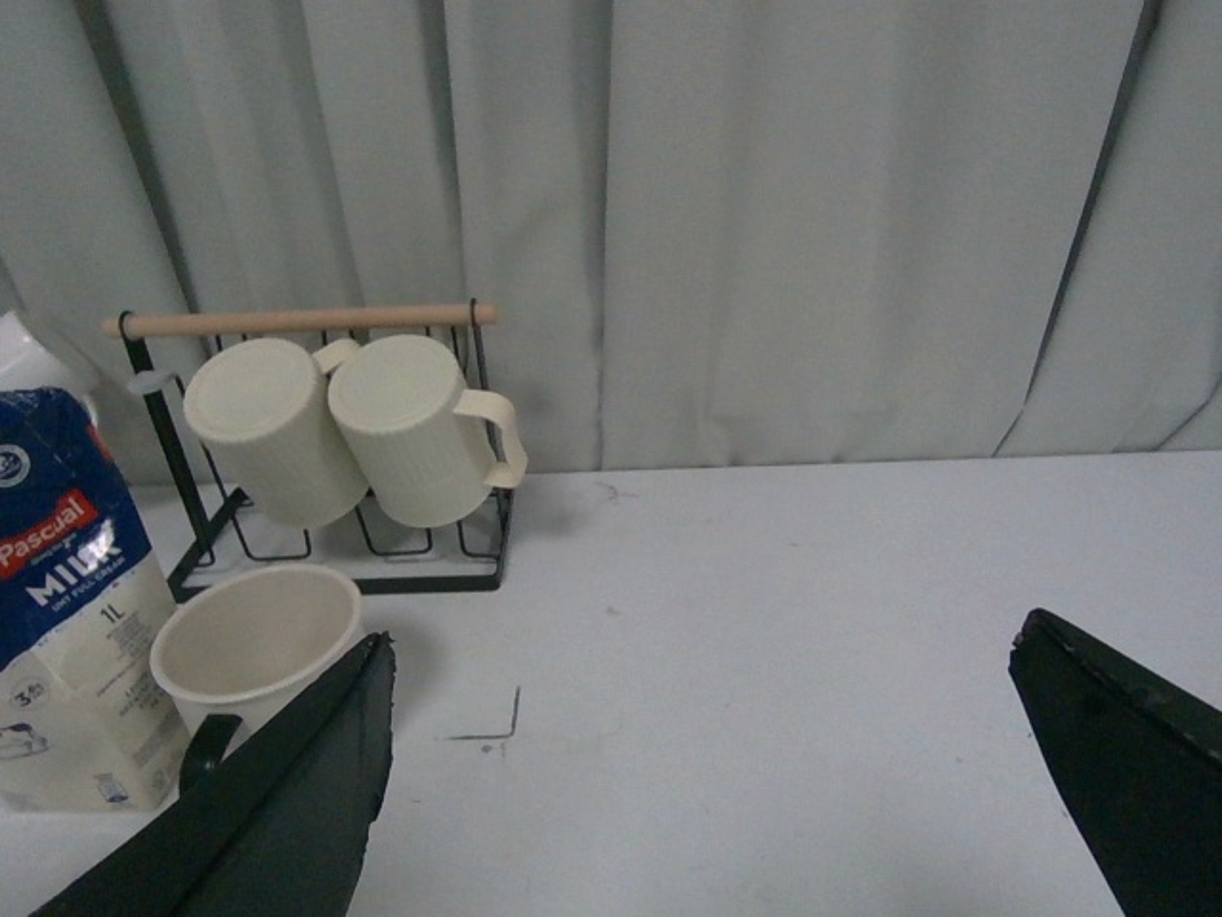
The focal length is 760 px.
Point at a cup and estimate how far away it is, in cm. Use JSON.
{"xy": [405, 409], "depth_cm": 41.4}
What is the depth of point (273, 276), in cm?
51.9
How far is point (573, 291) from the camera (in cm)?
53.5
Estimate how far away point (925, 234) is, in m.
0.520
